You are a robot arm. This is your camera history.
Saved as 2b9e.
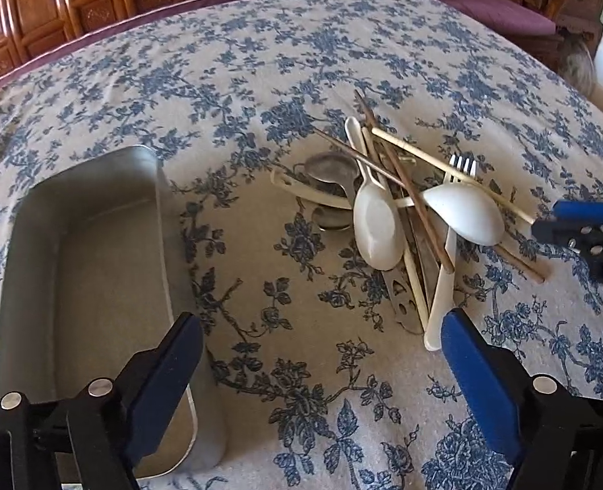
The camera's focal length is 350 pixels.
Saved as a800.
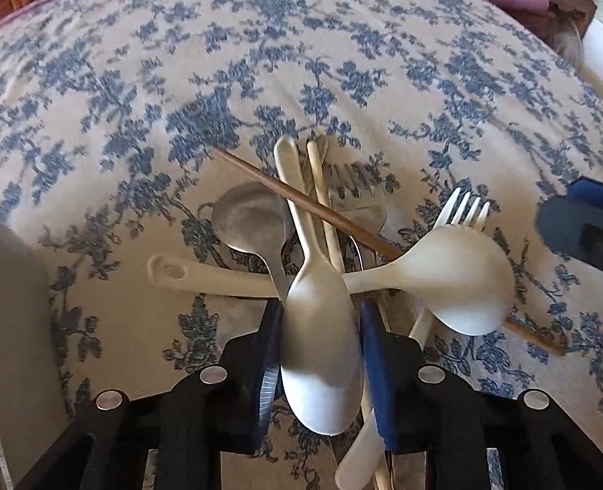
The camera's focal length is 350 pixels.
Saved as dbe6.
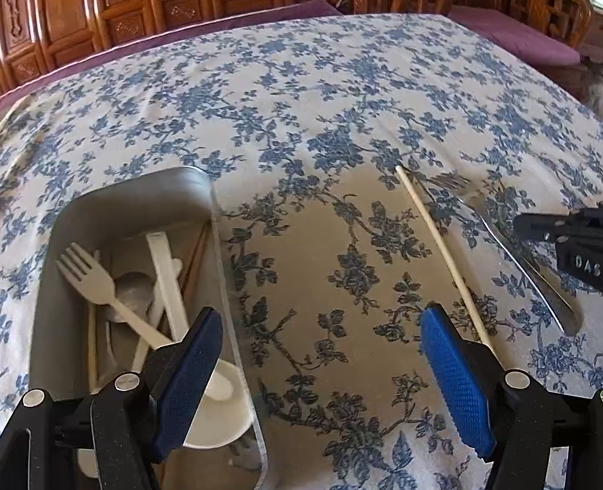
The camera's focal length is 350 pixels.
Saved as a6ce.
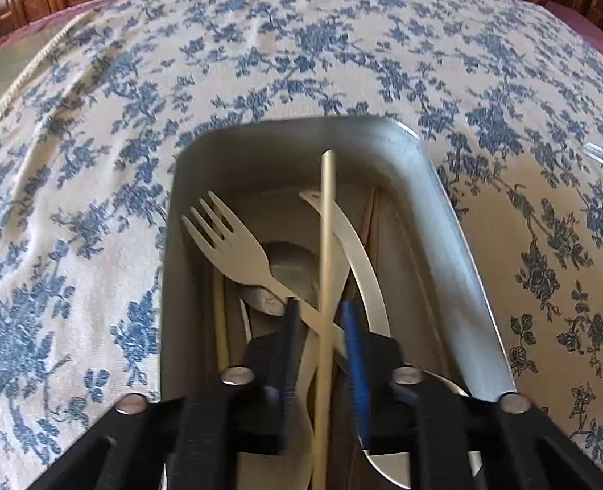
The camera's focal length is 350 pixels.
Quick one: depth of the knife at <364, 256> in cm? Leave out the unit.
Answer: 16.4
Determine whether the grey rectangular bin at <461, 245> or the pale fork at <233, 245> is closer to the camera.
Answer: grey rectangular bin
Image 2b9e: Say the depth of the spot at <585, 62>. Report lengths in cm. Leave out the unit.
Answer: 110.0
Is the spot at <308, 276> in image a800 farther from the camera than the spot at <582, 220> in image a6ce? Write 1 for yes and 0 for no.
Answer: 0
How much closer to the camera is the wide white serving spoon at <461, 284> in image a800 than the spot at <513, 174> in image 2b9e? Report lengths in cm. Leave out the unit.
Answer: 12.7
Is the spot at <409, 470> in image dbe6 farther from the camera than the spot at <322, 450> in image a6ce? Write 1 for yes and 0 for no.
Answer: 1
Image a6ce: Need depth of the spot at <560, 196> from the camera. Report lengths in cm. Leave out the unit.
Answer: 21.3
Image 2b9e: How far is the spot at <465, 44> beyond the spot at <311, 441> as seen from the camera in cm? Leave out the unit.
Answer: 25.5
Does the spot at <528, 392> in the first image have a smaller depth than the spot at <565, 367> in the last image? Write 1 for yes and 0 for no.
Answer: 1
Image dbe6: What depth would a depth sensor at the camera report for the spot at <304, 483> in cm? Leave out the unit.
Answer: 15.1
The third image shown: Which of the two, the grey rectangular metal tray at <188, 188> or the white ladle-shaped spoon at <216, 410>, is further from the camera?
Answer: grey rectangular metal tray
